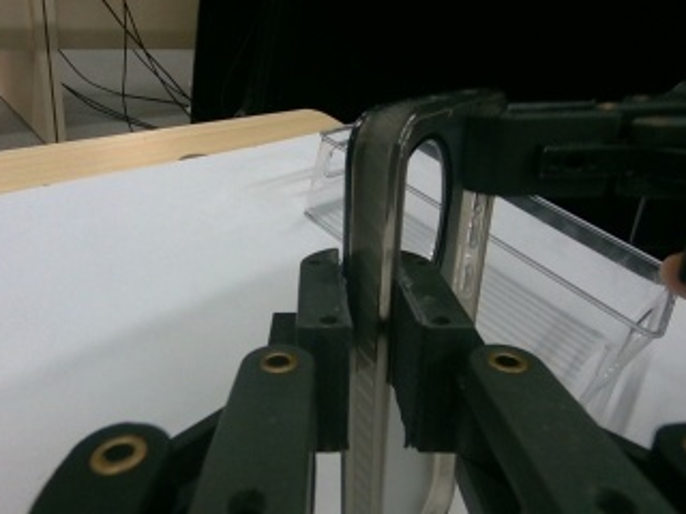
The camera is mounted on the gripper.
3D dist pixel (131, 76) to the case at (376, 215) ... 233.0 cm
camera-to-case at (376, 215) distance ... 8.5 cm
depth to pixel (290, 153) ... 48.4 cm
